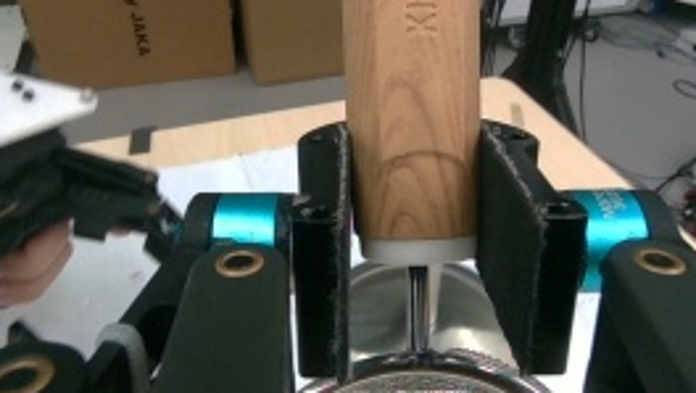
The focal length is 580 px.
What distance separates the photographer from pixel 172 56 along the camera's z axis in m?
1.895

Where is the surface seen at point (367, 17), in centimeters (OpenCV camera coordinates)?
(0.3, -2.8, 8.6)

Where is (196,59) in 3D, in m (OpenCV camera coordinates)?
(-0.518, -0.471, 1.933)

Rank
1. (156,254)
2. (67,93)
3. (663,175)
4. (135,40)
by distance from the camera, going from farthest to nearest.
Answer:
(135,40), (663,175), (156,254), (67,93)

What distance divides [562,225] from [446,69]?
2.9 centimetres

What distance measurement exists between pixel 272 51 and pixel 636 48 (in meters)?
1.523

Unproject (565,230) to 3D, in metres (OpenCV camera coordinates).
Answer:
(0.026, 0.004, 0.069)

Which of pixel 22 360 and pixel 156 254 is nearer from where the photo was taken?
pixel 22 360

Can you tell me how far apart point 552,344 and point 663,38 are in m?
2.781

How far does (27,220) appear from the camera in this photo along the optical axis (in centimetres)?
28.7

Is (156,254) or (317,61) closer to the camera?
(156,254)

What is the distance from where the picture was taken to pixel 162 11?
1.789m

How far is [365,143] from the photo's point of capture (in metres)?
0.089

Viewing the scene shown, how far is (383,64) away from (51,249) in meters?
0.286

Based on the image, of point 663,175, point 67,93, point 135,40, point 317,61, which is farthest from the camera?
point 317,61

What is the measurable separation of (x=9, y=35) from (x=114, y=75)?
1.653ft

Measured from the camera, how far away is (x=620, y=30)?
97.02 inches

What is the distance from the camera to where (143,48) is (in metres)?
1.843

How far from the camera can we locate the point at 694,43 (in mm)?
2386

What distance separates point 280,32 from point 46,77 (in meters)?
0.761

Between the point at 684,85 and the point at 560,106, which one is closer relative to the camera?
the point at 560,106

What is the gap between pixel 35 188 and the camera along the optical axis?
286 mm

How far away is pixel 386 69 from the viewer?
0.085 metres
